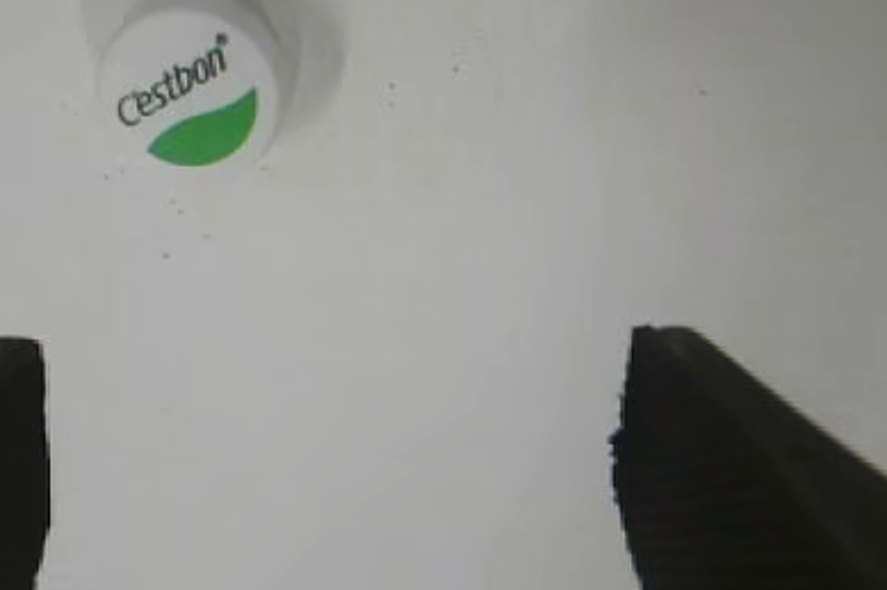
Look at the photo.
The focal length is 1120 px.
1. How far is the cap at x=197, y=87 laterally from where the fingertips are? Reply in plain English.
The left/right displacement of the cap at x=197, y=87 relative to the tool tip is 2.0 cm to the left.
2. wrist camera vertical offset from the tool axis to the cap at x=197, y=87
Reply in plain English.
In the wrist view, the vertical jog that puts the tool tip in line with the cap at x=197, y=87 is 1.5 cm up.
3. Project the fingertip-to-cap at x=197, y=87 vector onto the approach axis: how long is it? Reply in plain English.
Measured along the approach axis, the fingertips are short of the cap at x=197, y=87 by 6.6 cm.
